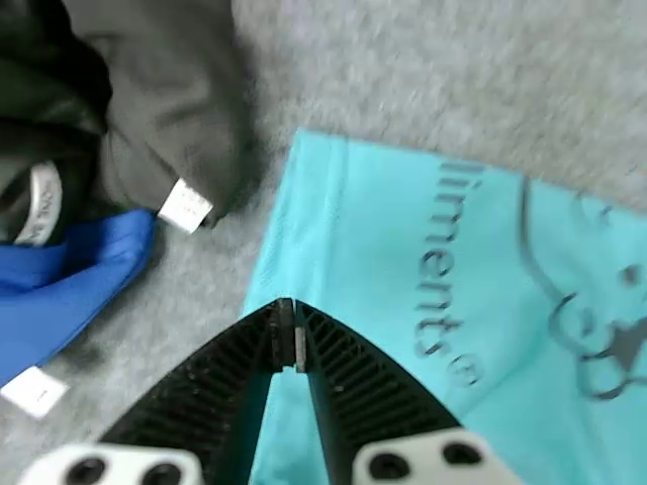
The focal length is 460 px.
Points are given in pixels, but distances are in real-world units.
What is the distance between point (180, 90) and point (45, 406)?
0.128 meters

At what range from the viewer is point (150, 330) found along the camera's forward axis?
0.194 metres

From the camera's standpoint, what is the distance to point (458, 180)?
19.6 centimetres

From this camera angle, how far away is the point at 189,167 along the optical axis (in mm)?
159

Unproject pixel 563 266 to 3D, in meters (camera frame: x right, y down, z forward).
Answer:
(0.108, 0.013, 0.199)

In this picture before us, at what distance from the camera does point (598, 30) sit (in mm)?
197

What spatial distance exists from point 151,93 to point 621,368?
0.721ft

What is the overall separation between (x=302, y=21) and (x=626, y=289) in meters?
0.180

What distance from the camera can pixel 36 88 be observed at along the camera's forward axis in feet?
0.480

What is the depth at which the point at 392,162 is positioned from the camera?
19.5cm

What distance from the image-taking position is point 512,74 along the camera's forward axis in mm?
196

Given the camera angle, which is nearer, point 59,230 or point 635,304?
point 59,230

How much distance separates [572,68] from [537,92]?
0.019m

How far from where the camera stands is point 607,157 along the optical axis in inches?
7.81

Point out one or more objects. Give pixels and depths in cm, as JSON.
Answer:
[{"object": "black shirt", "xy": [152, 110], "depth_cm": 15.1}, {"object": "blue shirt", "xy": [72, 272], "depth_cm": 18.2}]

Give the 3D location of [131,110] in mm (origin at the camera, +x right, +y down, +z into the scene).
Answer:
(-59, -41, 152)

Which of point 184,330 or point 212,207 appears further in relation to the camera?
point 184,330
